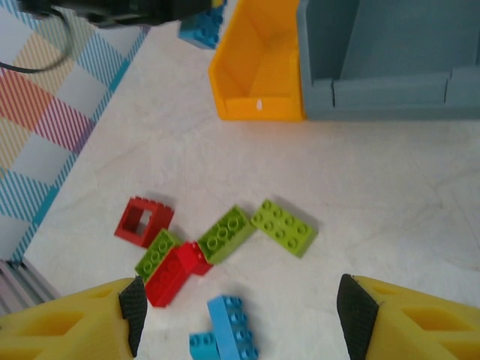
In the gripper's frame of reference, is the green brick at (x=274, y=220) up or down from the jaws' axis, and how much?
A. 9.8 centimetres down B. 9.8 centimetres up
A

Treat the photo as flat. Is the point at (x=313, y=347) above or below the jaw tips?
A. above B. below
B

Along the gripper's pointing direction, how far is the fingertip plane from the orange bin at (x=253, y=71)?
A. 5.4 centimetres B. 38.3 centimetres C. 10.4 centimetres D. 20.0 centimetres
B

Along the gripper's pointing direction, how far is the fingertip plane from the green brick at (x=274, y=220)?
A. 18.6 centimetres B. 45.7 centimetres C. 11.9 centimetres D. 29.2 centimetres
A

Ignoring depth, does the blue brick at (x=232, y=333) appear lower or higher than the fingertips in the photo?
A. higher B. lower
B

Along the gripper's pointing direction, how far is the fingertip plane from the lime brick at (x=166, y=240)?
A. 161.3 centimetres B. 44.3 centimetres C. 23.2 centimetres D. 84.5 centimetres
C

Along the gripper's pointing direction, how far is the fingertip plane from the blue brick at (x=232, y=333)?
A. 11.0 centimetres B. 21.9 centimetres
A

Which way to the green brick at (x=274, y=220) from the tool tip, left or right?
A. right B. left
A

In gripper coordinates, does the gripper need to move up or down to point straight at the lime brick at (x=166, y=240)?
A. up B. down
B

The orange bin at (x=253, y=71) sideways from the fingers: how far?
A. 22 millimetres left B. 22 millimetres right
B

